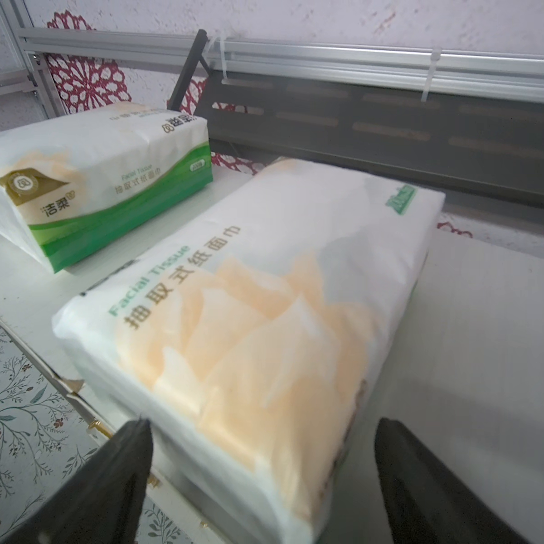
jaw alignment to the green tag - right: 6.2 centimeters, up: 5.2 centimeters
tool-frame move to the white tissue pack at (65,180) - left: 10.6 centimeters, up: 5.4 centimeters, forward: 9.9 centimeters
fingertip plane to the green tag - 7.5 centimeters
